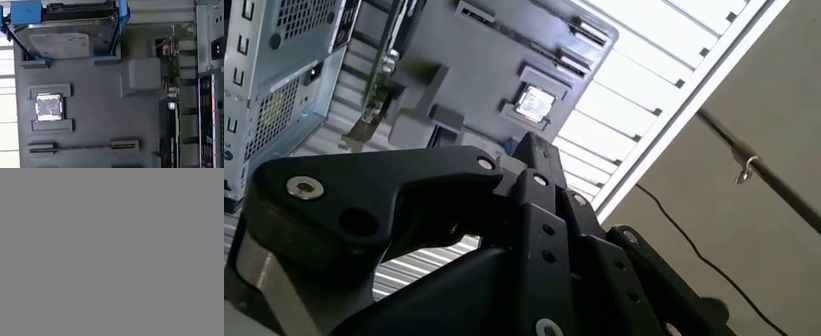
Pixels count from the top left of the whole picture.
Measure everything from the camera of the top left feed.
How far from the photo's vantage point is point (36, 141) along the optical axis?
0.40 meters

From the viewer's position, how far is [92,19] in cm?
27.6

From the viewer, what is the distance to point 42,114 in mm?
397

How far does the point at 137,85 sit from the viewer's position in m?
0.29

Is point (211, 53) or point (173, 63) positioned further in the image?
point (211, 53)

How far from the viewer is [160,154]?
390mm

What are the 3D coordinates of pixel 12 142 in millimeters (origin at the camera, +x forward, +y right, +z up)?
(408, -136, -80)

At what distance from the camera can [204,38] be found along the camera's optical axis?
434 millimetres

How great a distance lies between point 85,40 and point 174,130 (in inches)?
5.45

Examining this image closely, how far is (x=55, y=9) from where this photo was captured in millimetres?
274

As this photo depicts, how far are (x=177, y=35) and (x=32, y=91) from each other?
0.20m

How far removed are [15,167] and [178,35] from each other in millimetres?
269

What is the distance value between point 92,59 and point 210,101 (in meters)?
0.15

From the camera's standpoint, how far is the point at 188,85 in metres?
0.44

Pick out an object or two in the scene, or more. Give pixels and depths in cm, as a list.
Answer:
- grey fixture [82,119]: 41.3 cm

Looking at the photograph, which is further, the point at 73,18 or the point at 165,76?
the point at 165,76

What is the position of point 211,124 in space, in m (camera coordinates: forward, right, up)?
(0.388, 0.119, -0.050)

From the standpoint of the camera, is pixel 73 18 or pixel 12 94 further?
pixel 12 94
